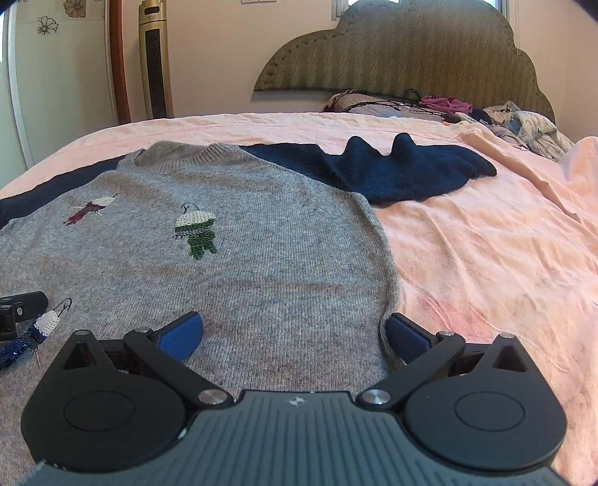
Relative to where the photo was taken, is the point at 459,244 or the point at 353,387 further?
the point at 459,244

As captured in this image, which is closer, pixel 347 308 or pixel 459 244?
pixel 347 308

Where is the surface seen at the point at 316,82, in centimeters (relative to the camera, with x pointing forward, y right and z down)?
(111.0, 8.0, -77.4)

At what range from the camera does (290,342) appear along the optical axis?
0.420 feet

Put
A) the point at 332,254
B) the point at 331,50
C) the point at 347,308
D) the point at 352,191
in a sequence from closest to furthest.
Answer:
1. the point at 347,308
2. the point at 332,254
3. the point at 352,191
4. the point at 331,50

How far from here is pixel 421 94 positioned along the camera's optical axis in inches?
44.79

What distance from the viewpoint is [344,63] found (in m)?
1.049

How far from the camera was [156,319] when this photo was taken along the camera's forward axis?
0.134 metres

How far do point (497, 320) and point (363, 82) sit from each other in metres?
1.295

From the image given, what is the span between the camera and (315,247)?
0.187 m

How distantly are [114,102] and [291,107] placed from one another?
2.962 ft

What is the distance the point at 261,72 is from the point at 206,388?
1.329 metres

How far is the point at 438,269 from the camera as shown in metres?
0.170

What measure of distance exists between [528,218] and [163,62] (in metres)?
1.255

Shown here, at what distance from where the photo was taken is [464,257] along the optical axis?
178mm

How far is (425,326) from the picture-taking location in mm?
135

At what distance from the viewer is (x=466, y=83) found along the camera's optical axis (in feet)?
3.518

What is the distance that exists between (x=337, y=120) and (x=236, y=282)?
0.468m

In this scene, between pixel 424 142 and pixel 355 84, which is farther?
pixel 355 84

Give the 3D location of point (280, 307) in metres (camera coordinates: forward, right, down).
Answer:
(0.145, -0.010, 0.029)

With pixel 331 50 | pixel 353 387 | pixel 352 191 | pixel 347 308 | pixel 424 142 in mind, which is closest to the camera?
pixel 353 387

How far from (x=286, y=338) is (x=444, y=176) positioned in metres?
0.261

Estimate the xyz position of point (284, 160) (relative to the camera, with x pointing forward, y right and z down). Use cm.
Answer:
(30.0, -1.6, -10.2)
